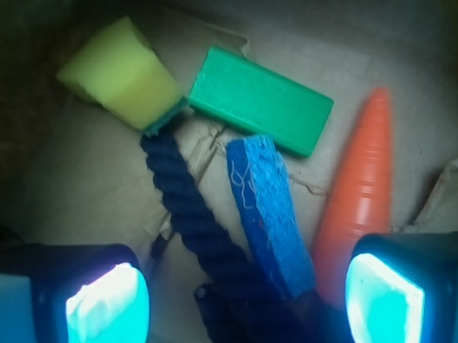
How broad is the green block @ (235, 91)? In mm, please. My estimate is 30 mm.
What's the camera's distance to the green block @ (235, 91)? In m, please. Looks like 0.124 m.
